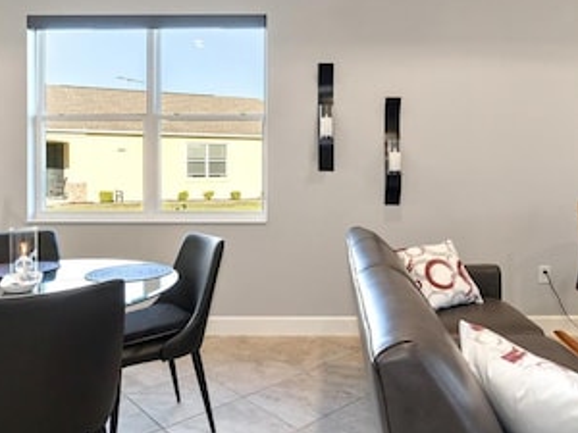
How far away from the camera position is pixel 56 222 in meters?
3.57

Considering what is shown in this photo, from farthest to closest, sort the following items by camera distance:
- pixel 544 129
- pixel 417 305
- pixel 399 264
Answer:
pixel 544 129
pixel 399 264
pixel 417 305

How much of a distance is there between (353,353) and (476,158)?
1.55 metres

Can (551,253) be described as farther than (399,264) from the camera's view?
Yes

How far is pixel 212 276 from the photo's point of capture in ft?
7.20

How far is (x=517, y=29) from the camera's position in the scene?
315cm

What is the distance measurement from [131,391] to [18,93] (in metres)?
2.19

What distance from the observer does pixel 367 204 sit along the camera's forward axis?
3.38 meters

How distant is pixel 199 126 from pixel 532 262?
255 centimetres

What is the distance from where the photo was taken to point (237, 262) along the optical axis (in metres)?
3.50

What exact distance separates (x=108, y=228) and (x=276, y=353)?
1460mm

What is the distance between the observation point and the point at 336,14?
325 centimetres

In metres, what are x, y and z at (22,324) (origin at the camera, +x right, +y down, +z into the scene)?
(-0.68, 0.27, 1.36)

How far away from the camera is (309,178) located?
3.39 m

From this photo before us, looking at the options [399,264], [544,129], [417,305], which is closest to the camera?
[417,305]

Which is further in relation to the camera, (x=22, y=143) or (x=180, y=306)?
(x=22, y=143)

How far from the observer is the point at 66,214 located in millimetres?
3624

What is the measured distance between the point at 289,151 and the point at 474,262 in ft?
4.95

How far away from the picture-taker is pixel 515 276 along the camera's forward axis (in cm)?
335

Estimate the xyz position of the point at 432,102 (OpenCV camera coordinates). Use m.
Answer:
(1.01, -0.80, 3.27)

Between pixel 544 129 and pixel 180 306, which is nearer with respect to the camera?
pixel 180 306

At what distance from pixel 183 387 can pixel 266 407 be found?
51 centimetres

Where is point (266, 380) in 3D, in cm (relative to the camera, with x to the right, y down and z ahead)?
(-10, 88, 281)
